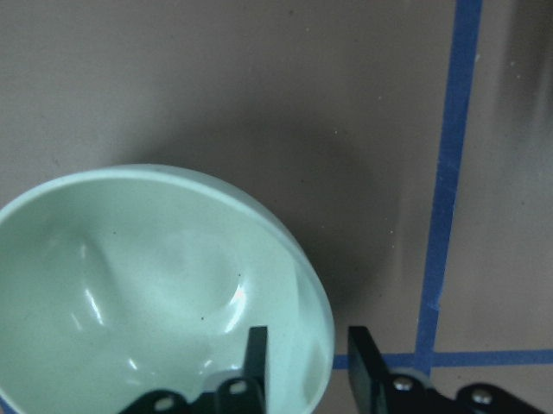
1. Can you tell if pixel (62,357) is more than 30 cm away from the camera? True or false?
false
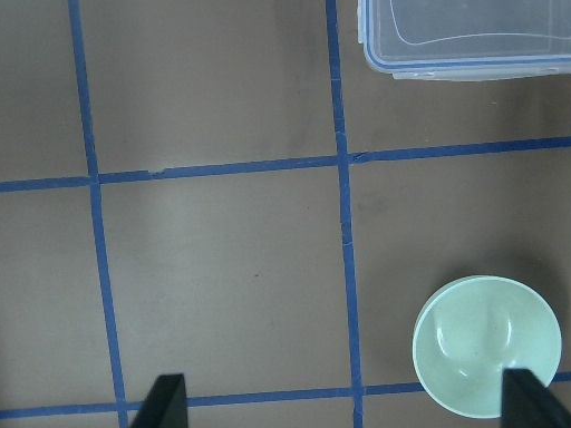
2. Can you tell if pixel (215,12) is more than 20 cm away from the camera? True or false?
true
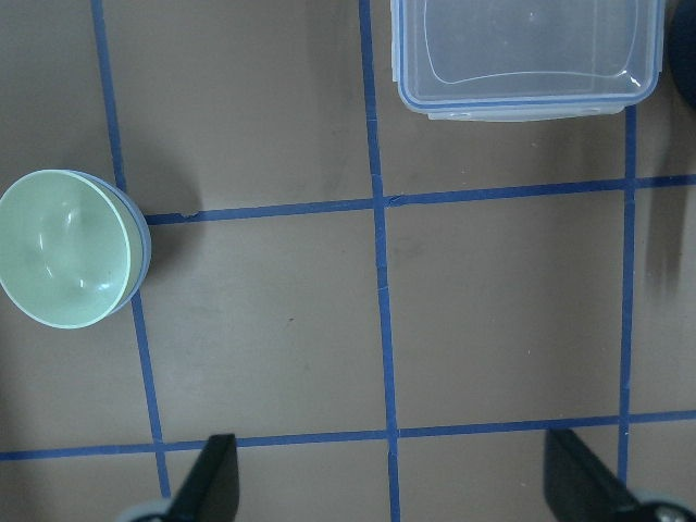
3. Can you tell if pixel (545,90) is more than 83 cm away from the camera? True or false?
false
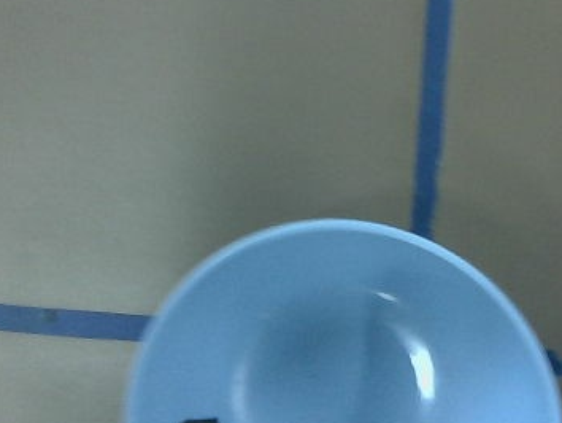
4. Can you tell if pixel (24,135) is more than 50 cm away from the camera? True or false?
false
